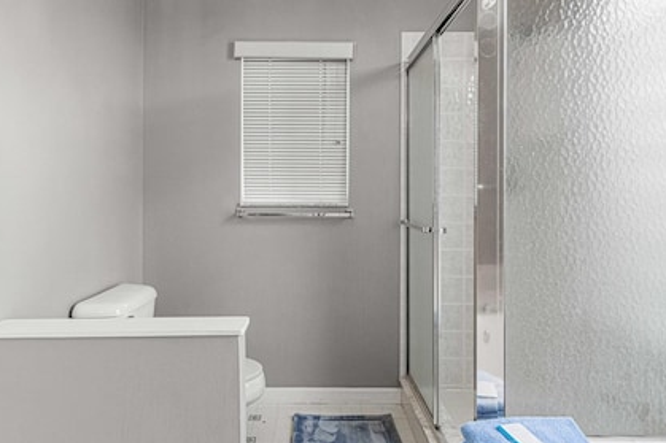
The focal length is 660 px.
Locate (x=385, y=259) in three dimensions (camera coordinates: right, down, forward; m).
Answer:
(0.28, 0.21, 3.64)

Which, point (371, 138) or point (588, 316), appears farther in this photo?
point (371, 138)

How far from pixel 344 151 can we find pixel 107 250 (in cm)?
138

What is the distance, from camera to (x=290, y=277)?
3.62m

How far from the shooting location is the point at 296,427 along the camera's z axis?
3.26 meters

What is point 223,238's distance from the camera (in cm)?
360

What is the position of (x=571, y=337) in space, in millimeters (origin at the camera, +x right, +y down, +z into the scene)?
(655, 318, 1861)

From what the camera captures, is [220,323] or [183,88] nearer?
[220,323]

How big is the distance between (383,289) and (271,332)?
26.0 inches

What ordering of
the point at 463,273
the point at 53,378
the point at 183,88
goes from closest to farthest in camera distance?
the point at 53,378 → the point at 463,273 → the point at 183,88

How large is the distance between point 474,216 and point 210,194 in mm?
2020

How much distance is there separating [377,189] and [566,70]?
1.87 m

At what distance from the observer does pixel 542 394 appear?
73.4 inches

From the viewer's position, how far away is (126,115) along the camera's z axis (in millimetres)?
3176

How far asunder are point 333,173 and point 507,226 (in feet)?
6.13

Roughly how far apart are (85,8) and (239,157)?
125cm

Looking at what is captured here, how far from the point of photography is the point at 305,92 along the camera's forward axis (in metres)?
3.57

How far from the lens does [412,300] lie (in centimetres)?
350

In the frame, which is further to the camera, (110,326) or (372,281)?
(372,281)

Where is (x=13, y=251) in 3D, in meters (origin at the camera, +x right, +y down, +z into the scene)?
(-0.93, 0.09, 1.89)

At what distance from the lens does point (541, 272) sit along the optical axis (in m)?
1.84

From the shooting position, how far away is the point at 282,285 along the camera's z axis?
3.62 meters

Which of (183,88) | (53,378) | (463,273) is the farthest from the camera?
(183,88)
